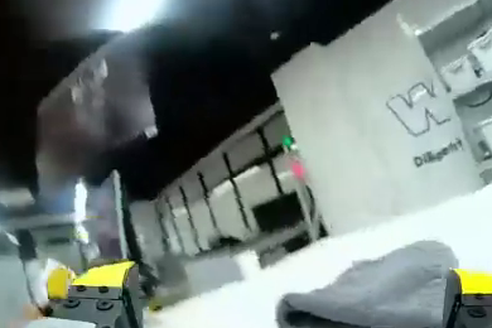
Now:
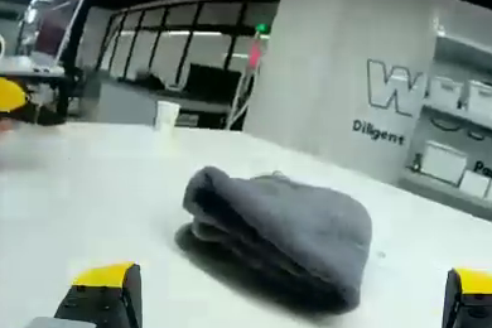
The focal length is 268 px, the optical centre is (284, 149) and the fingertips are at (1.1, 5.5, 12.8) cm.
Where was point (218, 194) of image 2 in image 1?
[300, 310]
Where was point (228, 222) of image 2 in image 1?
[318, 326]
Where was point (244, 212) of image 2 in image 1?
[325, 313]
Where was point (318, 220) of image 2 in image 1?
[395, 280]
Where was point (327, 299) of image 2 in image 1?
out of view
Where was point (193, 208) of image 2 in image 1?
out of view
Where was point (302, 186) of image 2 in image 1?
[381, 258]
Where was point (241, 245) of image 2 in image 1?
out of view
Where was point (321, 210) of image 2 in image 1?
[396, 270]
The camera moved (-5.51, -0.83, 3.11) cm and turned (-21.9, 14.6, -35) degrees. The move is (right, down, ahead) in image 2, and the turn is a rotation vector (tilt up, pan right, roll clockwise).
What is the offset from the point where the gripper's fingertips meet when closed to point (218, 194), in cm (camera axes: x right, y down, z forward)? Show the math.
In image 1: (300, 310)
Lens distortion: too large to triangulate
Depth by eye ~ 22.8 cm
Right of the camera = (x - centre x) * depth / focal length = (218 - 284) * 22.8 / 268 = -5.6 cm
Down from the camera = (y - centre y) * depth / focal length = (194 - 149) * 22.8 / 268 = 3.8 cm
Offset = (right, down, depth) - fingertips = (-5.6, 3.8, 22.8) - (1.1, 5.5, 12.8) = (-6.7, -1.7, 10.0) cm
Between the fingers? no
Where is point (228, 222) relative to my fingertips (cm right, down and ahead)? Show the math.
In image 1: (318, 326)
Lens distortion: too large to triangulate
Depth by eye ~ 22.2 cm
Right of the camera ~ -4.8 cm
Down from the camera ~ 6.3 cm
Offset = (right, down, depth) - fingertips = (-4.8, 6.3, 22.2) - (1.1, 5.5, 12.8) = (-5.9, 0.8, 9.4) cm
Between the fingers? no
